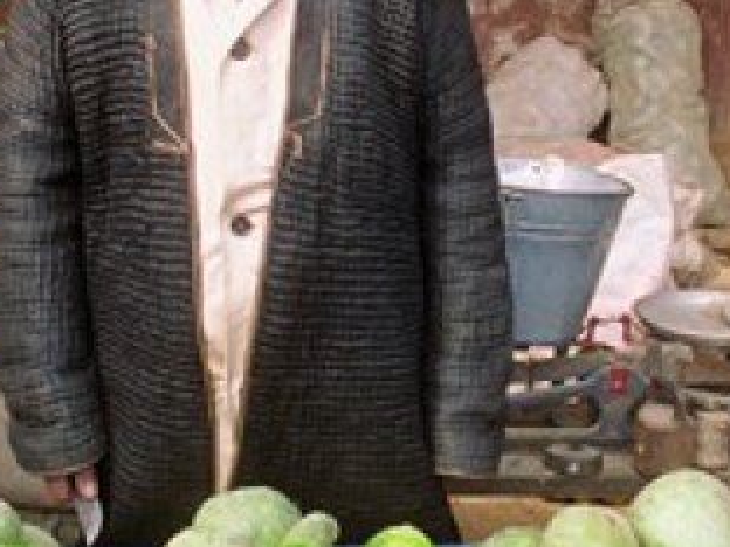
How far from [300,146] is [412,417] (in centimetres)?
50

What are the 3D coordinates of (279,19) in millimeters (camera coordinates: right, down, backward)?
(-123, -366, -2152)

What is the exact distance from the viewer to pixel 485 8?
654cm

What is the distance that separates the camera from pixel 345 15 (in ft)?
7.07

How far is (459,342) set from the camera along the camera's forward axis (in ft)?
7.70

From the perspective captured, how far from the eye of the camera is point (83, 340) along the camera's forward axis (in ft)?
7.60

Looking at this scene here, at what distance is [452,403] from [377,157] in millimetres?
418

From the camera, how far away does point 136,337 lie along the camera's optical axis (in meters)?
2.27

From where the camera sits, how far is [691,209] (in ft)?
19.7

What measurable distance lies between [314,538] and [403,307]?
0.64m

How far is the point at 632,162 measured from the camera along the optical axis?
5.36m

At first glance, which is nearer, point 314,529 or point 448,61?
point 314,529

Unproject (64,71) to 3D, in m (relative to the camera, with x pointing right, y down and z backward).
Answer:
(-0.44, -0.30, -2.18)

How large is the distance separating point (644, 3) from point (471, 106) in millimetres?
4413

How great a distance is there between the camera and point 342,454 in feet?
7.79

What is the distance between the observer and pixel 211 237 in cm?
220

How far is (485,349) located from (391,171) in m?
0.32

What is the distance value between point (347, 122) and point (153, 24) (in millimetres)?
313

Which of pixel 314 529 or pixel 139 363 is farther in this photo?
pixel 139 363

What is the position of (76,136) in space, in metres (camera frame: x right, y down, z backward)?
(-0.43, -0.20, -2.23)
